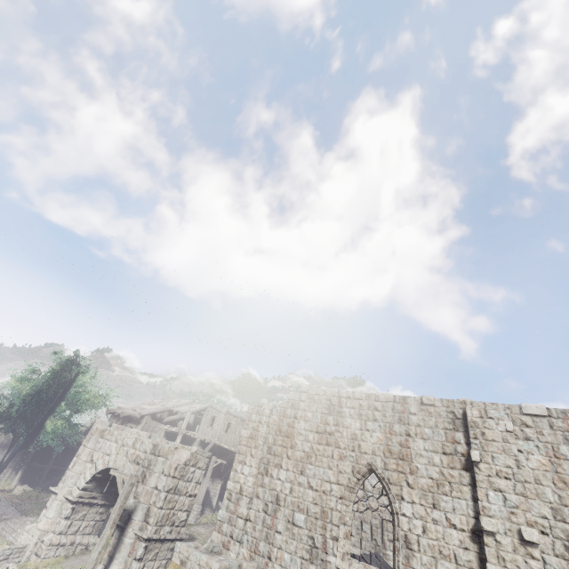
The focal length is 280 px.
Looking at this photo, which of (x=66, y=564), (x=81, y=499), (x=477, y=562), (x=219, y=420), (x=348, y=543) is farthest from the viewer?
(x=219, y=420)

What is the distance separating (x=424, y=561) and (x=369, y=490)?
10.7 m

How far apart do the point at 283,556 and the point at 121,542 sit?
25.0 feet

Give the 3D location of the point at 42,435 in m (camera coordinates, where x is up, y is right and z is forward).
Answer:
(-14.86, -23.88, 28.05)

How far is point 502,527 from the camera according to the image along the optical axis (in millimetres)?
8383

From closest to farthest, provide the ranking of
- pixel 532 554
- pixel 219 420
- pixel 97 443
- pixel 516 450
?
pixel 532 554
pixel 516 450
pixel 97 443
pixel 219 420

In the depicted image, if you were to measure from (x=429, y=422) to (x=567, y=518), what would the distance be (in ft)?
13.2

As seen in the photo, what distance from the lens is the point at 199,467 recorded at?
15727 mm

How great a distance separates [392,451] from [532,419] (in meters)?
4.87

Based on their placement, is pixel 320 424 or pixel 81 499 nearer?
pixel 320 424

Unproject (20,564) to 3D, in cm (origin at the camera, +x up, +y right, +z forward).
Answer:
(-1313, -1238, 1331)

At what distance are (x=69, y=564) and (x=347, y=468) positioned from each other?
577 inches

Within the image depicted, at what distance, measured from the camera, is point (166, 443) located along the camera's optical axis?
15438 millimetres

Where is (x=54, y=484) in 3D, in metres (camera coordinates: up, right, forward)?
(-23.85, -27.34, 33.84)

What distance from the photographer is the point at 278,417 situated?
1398 centimetres

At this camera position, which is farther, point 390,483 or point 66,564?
point 66,564

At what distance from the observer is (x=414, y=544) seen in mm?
9227

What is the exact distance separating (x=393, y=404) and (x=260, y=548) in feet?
25.1

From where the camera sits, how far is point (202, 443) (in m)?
27.8

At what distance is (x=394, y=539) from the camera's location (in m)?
9.68

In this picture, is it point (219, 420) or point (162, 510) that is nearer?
point (162, 510)

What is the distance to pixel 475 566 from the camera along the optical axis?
329 inches

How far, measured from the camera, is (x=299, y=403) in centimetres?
1398
